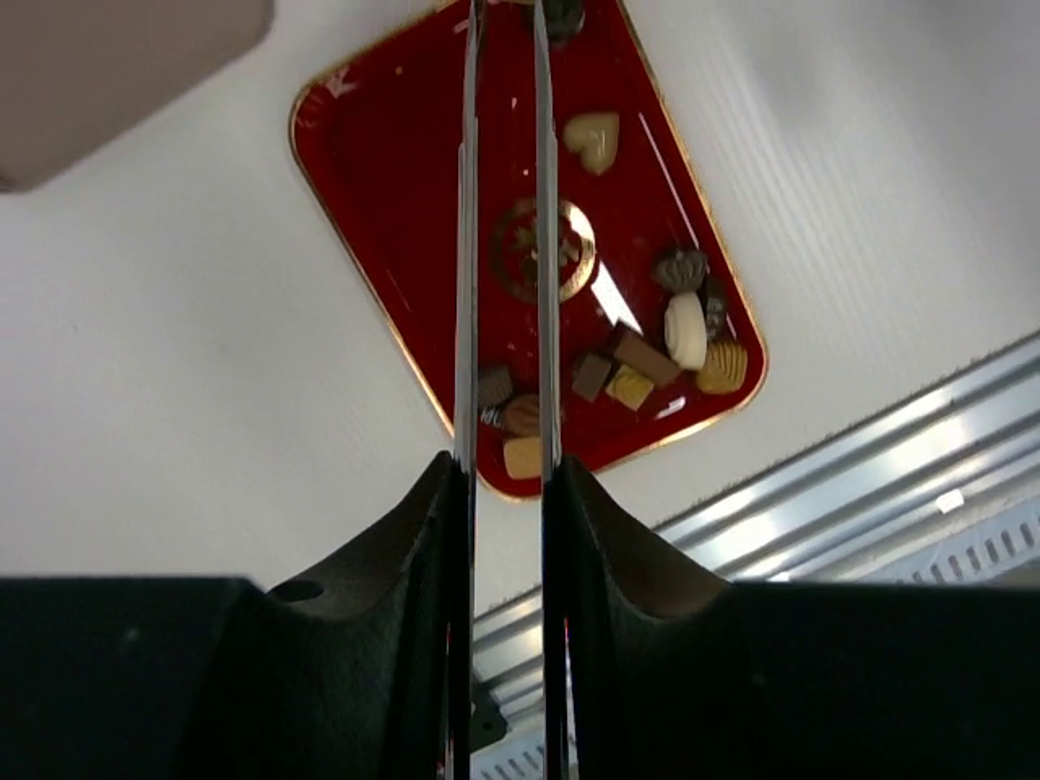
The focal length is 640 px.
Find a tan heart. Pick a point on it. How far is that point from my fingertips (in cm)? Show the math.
Where the fingertips would meet: at (507, 471), depth: about 14.9 cm
Tan heart: at (590, 134), depth: about 30.3 cm
Ahead = object depth - fingertip depth = 30.3 - 14.9 = 15.4 cm
Right of the fingertips: about 3.6 cm
Down from the fingertips: about -14.2 cm
Total distance = sqrt(ahead^2 + right^2 + down^2) = sqrt(15.4^2 + 3.6^2 + (-14.2)^2) = 21.3 cm
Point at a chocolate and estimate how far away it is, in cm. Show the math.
Position in the image: (634, 350)
Edge pixels: (620, 341), (673, 381)
Span in pixels = sqrt((673 - 620)^2 + (381 - 341)^2) = 66 px
Actual span: about 3.5 cm
Distance = focal length * actual span / span in pixels = 640 * 3.5 / 66 = 33.9 cm
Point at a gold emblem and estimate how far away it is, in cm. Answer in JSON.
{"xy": [514, 242], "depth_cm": 32.9}
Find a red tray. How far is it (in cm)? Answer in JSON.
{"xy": [377, 122], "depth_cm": 31.4}
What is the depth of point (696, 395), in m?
0.345
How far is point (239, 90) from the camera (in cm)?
31.3
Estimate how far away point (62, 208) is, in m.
0.334
